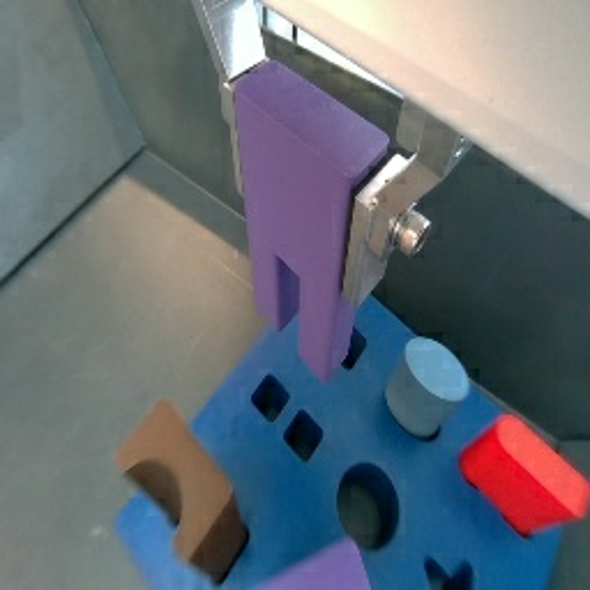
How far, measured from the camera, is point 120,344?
1.123 feet

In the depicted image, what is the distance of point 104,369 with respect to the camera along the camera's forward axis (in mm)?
331

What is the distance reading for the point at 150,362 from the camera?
1.101 ft

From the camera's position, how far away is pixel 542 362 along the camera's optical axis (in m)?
0.300

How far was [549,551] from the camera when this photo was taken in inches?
9.34

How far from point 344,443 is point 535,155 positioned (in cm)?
22.2

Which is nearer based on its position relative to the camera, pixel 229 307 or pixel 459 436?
pixel 459 436

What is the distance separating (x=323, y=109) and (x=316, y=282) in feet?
0.156

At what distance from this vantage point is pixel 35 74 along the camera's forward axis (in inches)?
15.24

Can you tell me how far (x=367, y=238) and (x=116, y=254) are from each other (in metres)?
0.349

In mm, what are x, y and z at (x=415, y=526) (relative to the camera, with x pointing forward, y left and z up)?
(240, -86, -117)

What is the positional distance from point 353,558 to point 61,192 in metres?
0.413

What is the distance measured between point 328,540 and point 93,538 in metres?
0.181

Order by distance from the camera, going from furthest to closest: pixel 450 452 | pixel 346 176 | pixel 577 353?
pixel 577 353, pixel 450 452, pixel 346 176

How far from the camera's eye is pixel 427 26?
0.223 ft

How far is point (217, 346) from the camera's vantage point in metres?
0.346

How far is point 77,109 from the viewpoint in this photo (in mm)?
411

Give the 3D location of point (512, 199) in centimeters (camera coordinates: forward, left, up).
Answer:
(26.3, -16.6, 5.3)

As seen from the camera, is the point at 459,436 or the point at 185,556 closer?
the point at 185,556

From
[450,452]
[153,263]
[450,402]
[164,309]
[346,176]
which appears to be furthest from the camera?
[153,263]

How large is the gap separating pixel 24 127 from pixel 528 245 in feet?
1.598

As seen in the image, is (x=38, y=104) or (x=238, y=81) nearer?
(x=238, y=81)

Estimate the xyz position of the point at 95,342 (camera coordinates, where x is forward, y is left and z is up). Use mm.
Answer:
(343, 185, -34)
